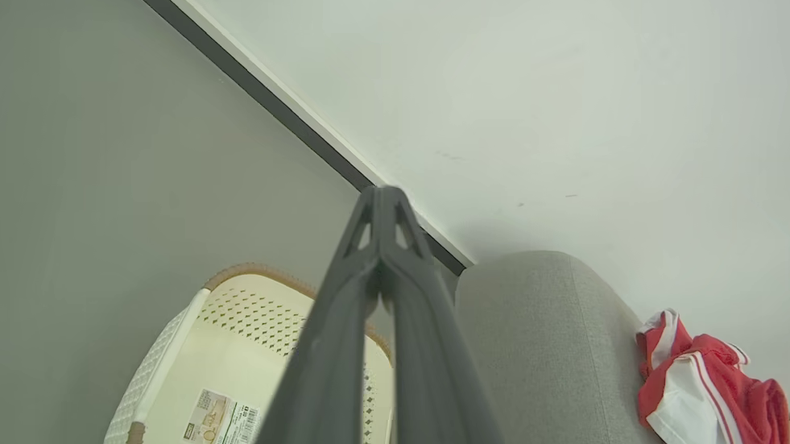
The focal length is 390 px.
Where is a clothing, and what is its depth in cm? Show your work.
Pixel: (706, 387)
Endpoints: (643, 383), (778, 383)
Size in pixels = 778 − 643 = 135 px
Real size ≈ 16.7 cm
Distance = focal length × real size ÷ size in pixels = 390 × 16.7 ÷ 135 = 48.2 cm
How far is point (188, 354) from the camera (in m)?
0.478
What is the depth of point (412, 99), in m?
0.682
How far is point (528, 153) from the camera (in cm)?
71.6
